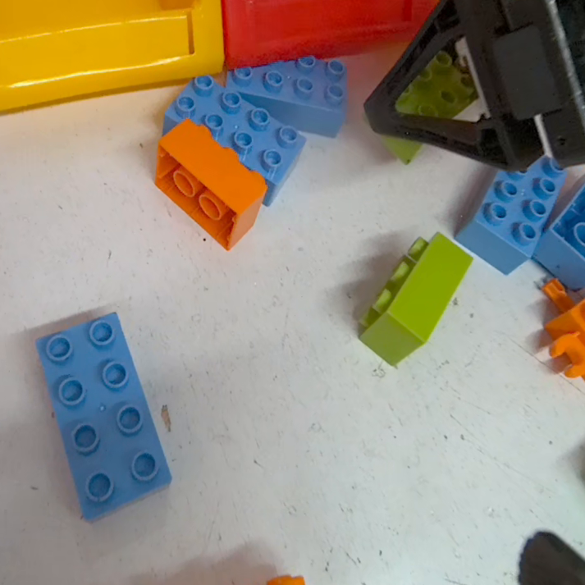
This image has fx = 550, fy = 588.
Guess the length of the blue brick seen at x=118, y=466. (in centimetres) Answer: 6.4
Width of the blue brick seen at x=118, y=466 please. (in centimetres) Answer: 3.2
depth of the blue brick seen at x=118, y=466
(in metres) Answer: 0.193
